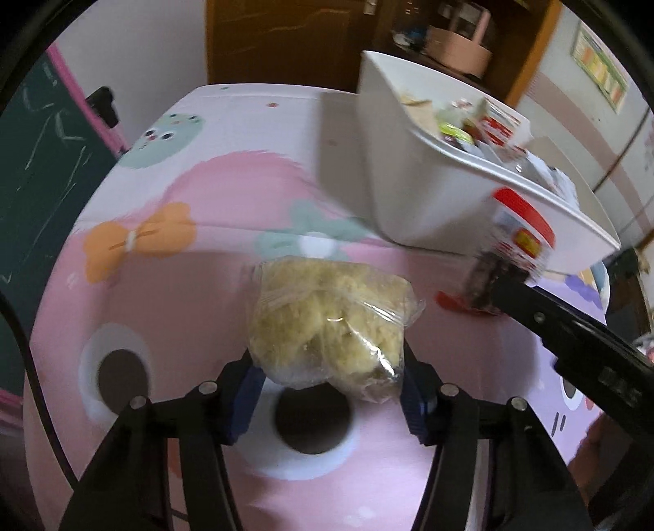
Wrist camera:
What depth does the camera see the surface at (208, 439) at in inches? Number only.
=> 2.0
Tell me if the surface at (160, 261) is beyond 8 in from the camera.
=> nope
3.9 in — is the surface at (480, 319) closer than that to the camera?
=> nope
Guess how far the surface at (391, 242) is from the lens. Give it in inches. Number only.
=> 6.8
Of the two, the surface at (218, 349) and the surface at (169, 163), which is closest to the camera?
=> surface at (218, 349)
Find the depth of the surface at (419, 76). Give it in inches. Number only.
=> 8.9
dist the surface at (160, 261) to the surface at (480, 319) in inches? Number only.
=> 8.8
